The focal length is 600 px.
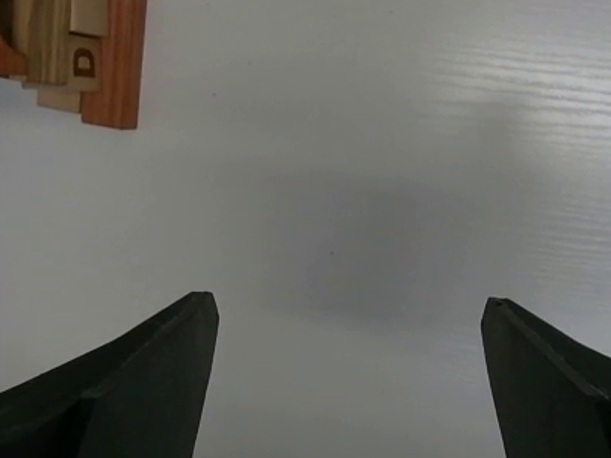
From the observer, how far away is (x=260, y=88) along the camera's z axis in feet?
1.108

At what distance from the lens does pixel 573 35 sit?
0.924 feet

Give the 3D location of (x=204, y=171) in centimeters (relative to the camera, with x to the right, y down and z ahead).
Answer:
(-5.9, -3.4, 35.8)

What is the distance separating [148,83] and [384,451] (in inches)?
10.25

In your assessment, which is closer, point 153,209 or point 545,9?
point 545,9

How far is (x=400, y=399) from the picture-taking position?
13.63 inches

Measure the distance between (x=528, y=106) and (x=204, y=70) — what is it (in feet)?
0.593

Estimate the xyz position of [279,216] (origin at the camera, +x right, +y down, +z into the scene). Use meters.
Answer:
(-0.015, -0.007, 0.348)

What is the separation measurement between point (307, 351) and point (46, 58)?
0.213 m

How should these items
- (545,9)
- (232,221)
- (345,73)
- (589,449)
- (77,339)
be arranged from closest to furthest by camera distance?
1. (589,449)
2. (545,9)
3. (345,73)
4. (232,221)
5. (77,339)

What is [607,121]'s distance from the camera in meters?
0.284

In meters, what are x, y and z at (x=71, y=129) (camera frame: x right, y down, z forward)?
(-0.144, -0.062, 0.381)

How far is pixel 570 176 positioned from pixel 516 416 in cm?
21.3

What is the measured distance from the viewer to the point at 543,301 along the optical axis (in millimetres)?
310

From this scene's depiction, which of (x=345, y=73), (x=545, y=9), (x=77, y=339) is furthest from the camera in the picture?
(x=77, y=339)

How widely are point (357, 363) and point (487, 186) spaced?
128 millimetres

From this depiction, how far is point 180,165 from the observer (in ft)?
1.189

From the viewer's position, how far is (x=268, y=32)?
0.330 metres

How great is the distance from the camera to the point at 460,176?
31.2cm

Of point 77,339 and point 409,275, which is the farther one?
point 77,339

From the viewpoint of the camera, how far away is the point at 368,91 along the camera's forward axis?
1.047ft

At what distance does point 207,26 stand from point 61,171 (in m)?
0.135

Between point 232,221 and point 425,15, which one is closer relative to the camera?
point 425,15
